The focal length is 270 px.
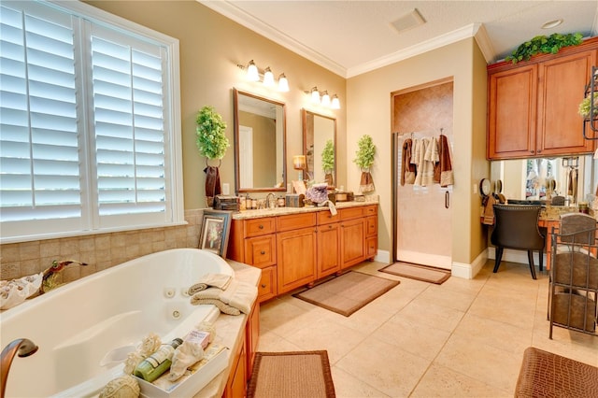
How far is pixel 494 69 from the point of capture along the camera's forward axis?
150 inches

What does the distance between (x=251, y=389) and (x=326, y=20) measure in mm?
3456

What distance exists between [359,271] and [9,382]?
3320 mm

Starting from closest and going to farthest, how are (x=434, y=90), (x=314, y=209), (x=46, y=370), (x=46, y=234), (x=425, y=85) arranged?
(x=46, y=370) → (x=46, y=234) → (x=314, y=209) → (x=425, y=85) → (x=434, y=90)

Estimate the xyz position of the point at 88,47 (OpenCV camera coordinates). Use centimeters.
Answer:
(-149, -108, 191)

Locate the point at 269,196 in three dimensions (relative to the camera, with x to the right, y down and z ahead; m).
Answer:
(-0.34, -0.03, 3.12)

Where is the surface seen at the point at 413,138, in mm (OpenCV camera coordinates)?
(1723, -907, 4051)

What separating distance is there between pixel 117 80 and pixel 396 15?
280 cm

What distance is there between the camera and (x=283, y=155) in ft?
11.0

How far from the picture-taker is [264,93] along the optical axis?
10.3 ft

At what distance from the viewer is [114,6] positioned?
6.63ft

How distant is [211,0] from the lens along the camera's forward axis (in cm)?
255

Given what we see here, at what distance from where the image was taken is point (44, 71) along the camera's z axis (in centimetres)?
172

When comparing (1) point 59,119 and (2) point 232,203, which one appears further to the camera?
(2) point 232,203

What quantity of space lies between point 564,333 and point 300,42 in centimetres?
394

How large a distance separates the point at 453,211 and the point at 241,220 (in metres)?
2.73

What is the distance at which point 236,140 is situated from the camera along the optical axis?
2.82 meters

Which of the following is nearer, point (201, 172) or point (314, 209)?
point (201, 172)

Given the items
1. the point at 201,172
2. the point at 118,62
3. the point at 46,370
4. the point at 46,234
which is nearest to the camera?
the point at 46,370

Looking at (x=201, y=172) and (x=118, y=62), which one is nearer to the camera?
(x=118, y=62)

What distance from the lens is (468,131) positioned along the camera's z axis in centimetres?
331

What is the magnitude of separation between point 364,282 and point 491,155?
268 cm

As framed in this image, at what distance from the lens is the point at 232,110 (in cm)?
282
